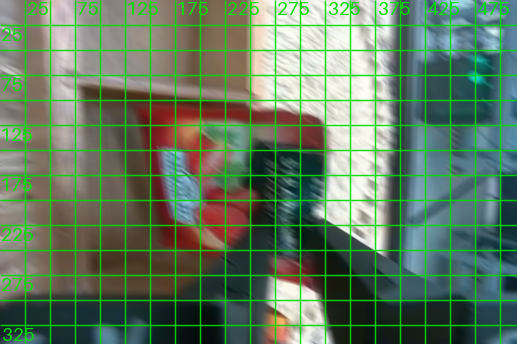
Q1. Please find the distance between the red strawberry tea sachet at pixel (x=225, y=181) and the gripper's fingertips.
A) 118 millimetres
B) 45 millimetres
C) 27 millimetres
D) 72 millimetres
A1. C) 27 millimetres

